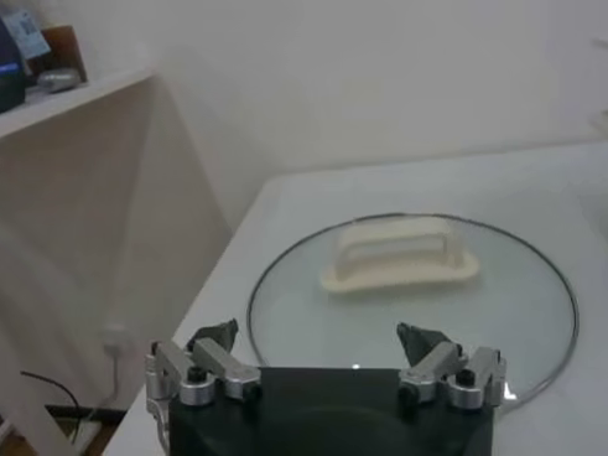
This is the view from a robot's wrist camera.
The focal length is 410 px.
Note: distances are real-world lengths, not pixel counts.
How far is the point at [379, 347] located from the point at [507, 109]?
About 437 millimetres.
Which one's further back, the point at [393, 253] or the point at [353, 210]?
The point at [353, 210].
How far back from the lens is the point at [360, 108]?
About 625 millimetres.
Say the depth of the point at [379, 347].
About 332 millimetres.
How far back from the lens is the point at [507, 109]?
About 587 millimetres.
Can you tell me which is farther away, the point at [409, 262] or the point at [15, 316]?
The point at [15, 316].
